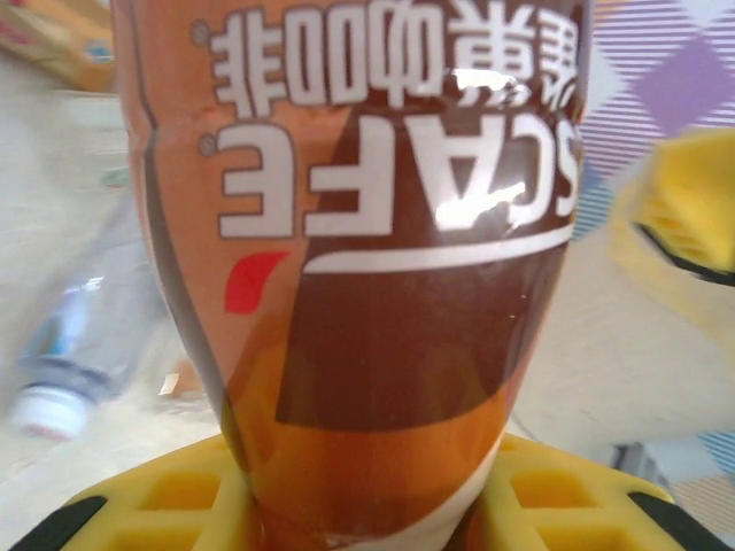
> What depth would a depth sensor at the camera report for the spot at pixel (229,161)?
5.0 cm
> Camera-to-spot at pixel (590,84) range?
60.8 cm
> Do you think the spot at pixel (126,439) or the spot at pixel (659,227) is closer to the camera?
The spot at pixel (659,227)
